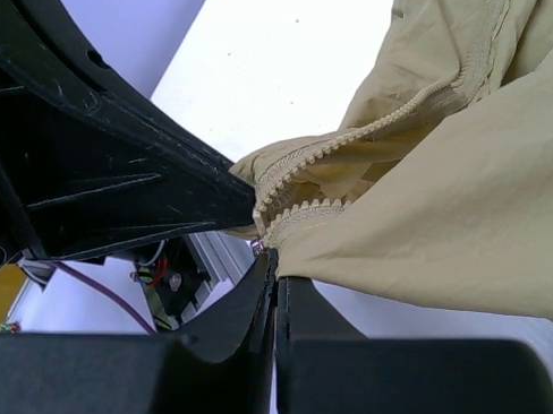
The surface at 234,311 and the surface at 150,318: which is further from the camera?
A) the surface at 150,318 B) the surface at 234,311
A
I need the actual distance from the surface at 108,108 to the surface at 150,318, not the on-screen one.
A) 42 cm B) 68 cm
A
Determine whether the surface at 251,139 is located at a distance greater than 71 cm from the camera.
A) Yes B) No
B
